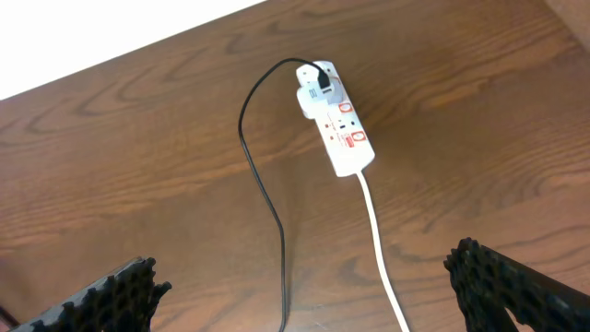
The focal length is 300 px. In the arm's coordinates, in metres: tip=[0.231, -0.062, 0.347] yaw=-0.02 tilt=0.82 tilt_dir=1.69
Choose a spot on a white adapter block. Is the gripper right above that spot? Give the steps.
White adapter block: at (326, 105)
Going straight down, the gripper lands at: (331, 281)
Offset right in the picture: about 0.006 m
Offset up in the picture: about 0.255 m
Picture right, in the arm's axes = (cos(yaw), sin(yaw)) = (cos(-0.02), sin(-0.02)) = (1.000, -0.020)
Picture up, in the arm's axes = (-sin(yaw), cos(yaw)) = (0.020, 1.000)
Move = offset right * picture right + offset up * picture up = 0.006 * (1.000, -0.020) + 0.255 * (0.020, 1.000) = (0.011, 0.255) m
Goal = tip + move = (0.231, -0.062) + (0.011, 0.255) = (0.242, 0.193) m
Distance to move = sqrt(0.011^2 + 0.255^2) = 0.255 m
Lined up (within 0.02 m)? 0.255 >= 0.02, so no
